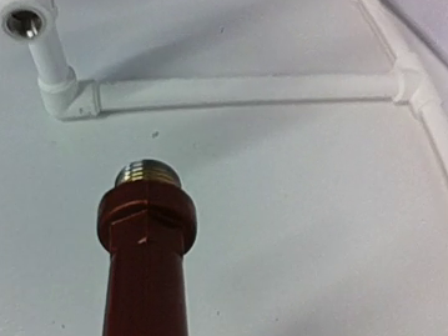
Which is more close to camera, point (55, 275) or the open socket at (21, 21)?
The open socket at (21, 21).
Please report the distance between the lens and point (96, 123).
38.1cm.
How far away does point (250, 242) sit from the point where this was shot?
34.1cm.
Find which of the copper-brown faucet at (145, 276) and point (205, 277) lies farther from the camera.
Point (205, 277).
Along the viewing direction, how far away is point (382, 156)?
40.4cm.
